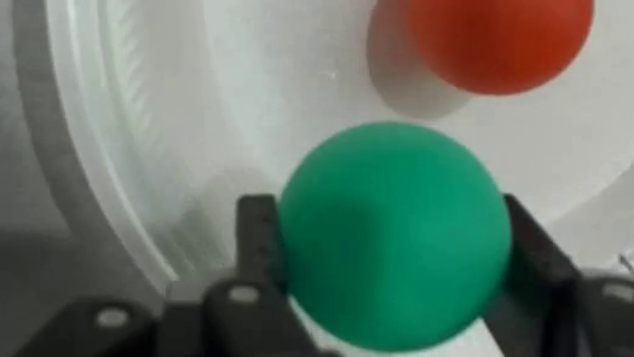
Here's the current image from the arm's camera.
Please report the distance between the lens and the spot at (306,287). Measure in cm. 14.7 centimetres.
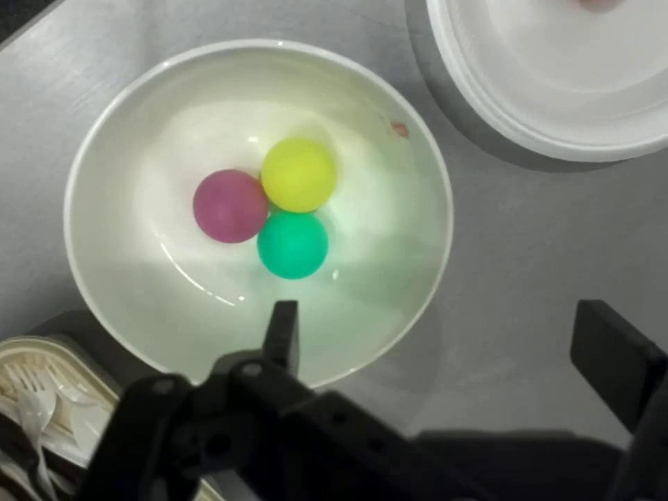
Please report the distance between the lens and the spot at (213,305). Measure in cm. 31.4 centimetres.
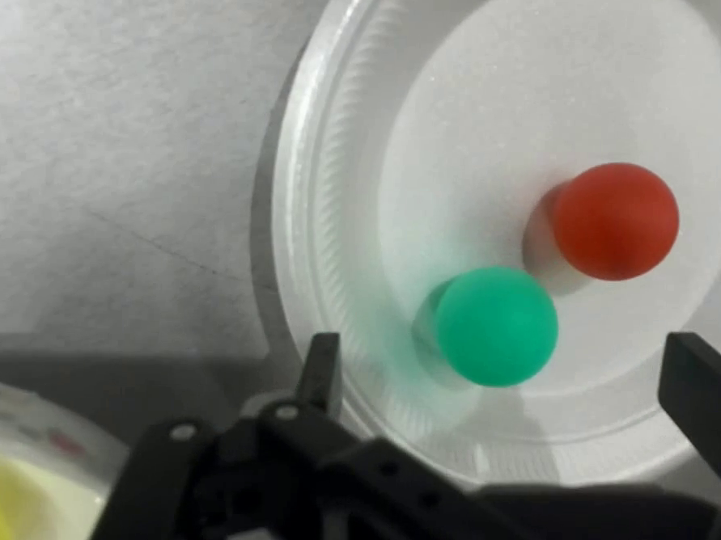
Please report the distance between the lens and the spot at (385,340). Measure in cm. 20.5 centimetres.
